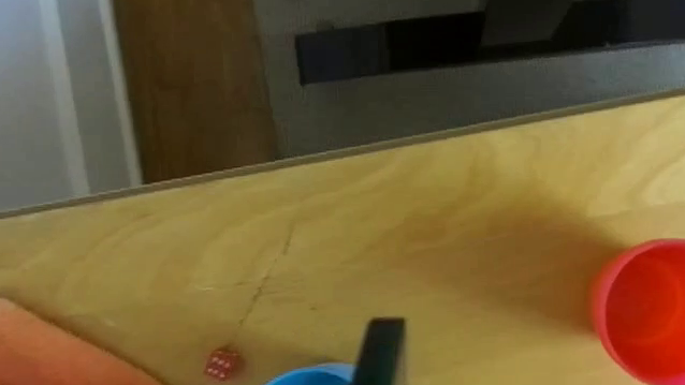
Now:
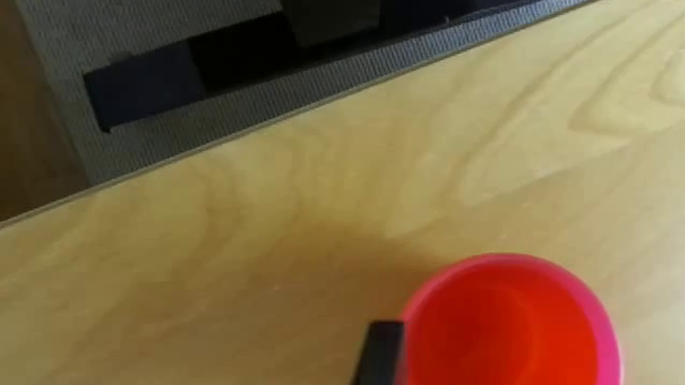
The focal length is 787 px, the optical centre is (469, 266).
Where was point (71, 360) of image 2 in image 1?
[361, 255]
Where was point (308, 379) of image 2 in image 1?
[513, 302]
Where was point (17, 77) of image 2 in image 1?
[234, 26]
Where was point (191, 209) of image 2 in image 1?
[460, 170]
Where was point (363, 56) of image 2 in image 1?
[524, 61]
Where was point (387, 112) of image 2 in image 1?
[605, 130]
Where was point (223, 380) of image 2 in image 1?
[457, 290]
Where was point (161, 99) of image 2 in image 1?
[352, 67]
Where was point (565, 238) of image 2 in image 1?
out of view
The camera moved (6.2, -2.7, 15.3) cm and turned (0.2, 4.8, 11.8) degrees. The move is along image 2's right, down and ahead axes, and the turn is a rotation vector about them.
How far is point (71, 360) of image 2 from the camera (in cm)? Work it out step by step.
Same point in image 1: (361, 255)
Lens distortion: small
Without the rotation = (361, 255) rotated by (-0.2, -4.8, -11.8) degrees = (294, 287)
Parallax in x = 294 - 71 = 223 px
Pixels from centre = 294 - 469 = -175 px
Depth = (focal length · move right - pixels from centre · move ahead) / parallax = (787 · 6.2 - (-175) · 15.3) / 223 = (4879.4 - (-2677.5)) / 223 = 7556.9 / 223 = 33.9 cm
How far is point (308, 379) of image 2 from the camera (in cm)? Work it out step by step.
Same point in image 1: (513, 302)
Lens distortion: small
Without the rotation = (513, 302) rotated by (-0.2, -4.8, -11.8) degrees = (454, 302)
Parallax in x = 454 - 308 = 146 px
Pixels from centre = 454 - 469 = -15 px
Depth = (focal length · move right - pixels from centre · move ahead) / parallax = (787 · 6.2 - (-15) · 15.3) / 146 = (4879.4 - (-229.5)) / 146 = 5108.9 / 146 = 35.0 cm
